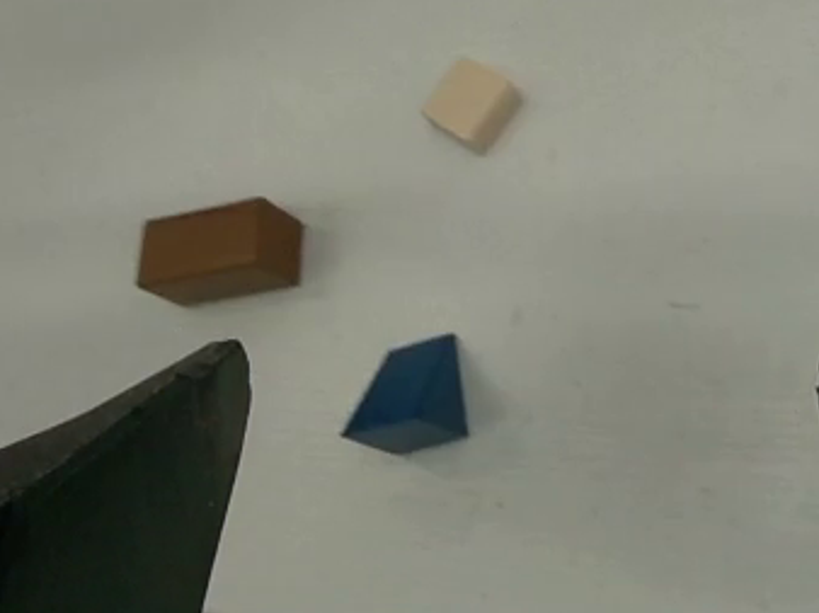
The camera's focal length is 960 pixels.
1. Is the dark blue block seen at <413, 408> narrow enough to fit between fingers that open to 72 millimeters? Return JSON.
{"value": true}
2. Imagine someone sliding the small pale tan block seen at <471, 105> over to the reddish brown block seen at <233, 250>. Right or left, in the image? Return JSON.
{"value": "left"}
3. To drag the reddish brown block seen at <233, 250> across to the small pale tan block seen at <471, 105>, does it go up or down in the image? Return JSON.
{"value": "up"}
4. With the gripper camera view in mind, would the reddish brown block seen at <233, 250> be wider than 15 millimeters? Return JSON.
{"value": true}
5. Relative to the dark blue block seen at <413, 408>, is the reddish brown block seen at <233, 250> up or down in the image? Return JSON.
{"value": "up"}
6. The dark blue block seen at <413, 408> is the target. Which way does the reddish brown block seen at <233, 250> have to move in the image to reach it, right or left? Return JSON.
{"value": "right"}
